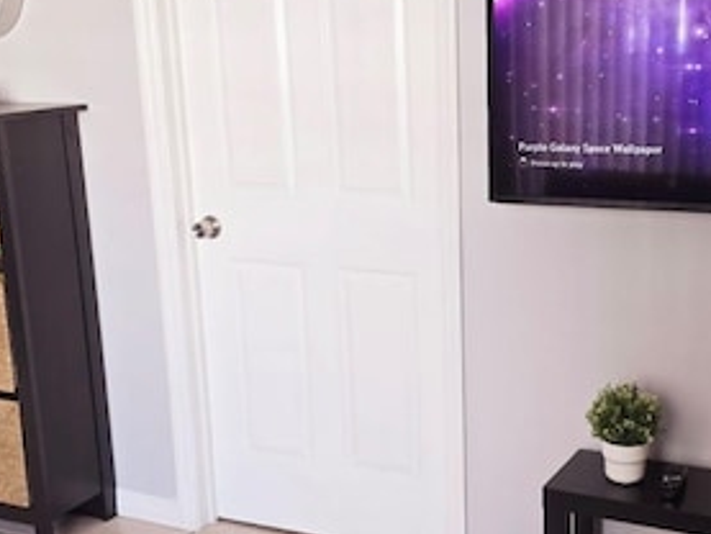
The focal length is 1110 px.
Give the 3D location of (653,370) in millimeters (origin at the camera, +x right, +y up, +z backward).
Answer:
(706, -246, -2575)

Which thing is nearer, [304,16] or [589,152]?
[589,152]

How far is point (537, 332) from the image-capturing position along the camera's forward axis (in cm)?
272

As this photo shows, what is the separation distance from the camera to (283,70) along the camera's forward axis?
3.03m

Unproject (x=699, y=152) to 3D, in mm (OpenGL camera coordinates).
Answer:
(731, 242, -2325)

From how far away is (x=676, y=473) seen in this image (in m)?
2.49

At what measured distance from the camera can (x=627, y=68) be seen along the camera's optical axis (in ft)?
7.77

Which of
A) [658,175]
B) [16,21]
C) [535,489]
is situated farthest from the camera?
[16,21]

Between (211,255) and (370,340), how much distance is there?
561 millimetres

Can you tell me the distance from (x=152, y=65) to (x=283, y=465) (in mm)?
1205

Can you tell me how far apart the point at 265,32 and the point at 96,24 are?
510mm

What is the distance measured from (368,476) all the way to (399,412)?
9.1 inches

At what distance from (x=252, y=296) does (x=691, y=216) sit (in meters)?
1.33

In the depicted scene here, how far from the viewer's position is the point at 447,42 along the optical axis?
268 cm

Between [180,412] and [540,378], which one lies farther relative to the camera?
[180,412]

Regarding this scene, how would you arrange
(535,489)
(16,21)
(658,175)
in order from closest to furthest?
(658,175) → (535,489) → (16,21)

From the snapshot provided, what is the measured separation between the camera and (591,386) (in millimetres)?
2667

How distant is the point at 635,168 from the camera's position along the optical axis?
94.7 inches

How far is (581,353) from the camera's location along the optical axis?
105 inches

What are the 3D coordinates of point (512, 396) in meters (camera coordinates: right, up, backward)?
(0.40, -0.33, -2.79)

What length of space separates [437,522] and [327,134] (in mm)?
1111

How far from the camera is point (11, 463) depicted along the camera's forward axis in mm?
3265
